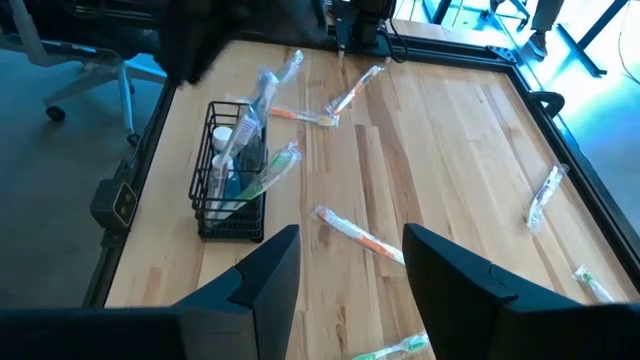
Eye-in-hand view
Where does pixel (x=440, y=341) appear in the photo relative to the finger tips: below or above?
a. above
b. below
b

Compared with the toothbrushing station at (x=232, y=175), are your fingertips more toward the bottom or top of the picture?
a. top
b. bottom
b

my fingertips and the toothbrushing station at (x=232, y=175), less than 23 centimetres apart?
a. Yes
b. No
b

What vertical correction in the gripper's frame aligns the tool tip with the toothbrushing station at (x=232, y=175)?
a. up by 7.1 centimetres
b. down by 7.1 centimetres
b

